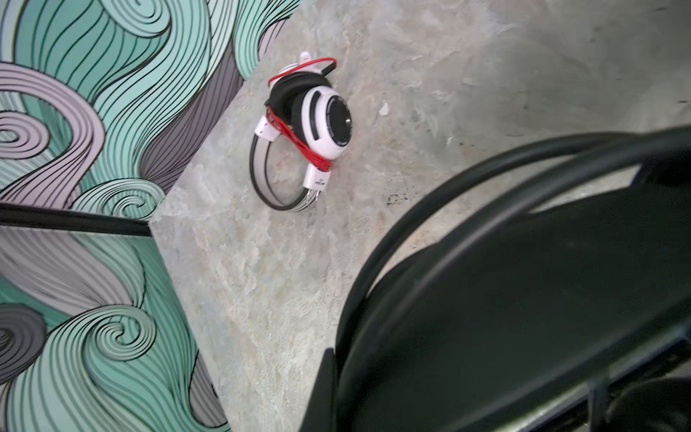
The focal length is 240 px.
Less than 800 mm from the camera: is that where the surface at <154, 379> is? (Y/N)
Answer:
Y
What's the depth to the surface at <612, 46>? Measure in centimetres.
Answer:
27.9 cm
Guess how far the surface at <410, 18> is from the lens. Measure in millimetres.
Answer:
388 mm
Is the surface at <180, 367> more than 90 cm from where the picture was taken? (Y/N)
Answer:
N
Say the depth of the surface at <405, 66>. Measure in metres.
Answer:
0.382 m
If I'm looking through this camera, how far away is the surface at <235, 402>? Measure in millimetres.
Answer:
441 mm
